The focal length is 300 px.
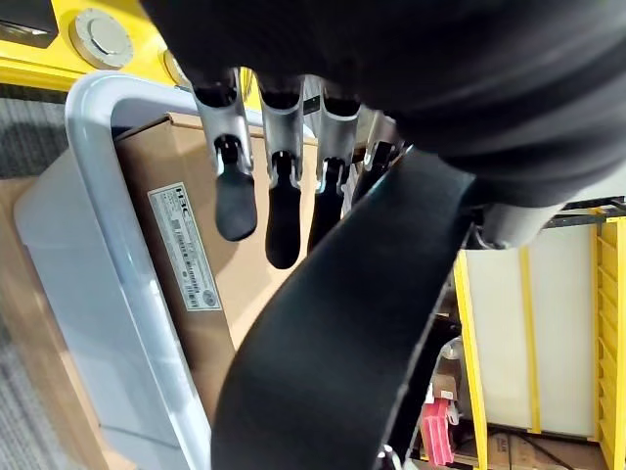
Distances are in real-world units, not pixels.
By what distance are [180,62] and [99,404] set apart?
541 millimetres

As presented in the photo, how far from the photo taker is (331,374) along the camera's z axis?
0.211 ft

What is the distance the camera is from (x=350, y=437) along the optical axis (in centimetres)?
6.0

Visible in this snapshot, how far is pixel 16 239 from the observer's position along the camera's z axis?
0.398m

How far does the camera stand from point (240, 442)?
70 mm

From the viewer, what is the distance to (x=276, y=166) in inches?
5.37

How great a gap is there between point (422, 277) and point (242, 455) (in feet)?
0.193

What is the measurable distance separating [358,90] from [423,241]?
40 millimetres

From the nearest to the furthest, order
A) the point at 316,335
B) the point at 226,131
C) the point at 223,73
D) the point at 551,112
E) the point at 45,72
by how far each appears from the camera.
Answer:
the point at 551,112, the point at 316,335, the point at 223,73, the point at 226,131, the point at 45,72

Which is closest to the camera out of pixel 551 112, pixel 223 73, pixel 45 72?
pixel 551 112

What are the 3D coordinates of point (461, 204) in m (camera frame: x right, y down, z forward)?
(0.040, -0.013, 0.087)

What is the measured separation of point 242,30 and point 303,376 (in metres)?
0.073

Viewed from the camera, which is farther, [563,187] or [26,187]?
[26,187]

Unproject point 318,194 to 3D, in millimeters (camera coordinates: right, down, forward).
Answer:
(-1, -26, 140)

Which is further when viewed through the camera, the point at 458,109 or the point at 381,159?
the point at 381,159

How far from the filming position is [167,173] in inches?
10.91

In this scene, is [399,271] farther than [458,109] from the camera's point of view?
Yes

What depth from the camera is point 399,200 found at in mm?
91

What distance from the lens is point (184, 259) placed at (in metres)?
0.286

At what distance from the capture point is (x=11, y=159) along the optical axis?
0.529 metres

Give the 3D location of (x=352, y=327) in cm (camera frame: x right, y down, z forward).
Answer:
(0.7, 1.7, 6.8)

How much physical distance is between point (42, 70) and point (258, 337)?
61.6cm
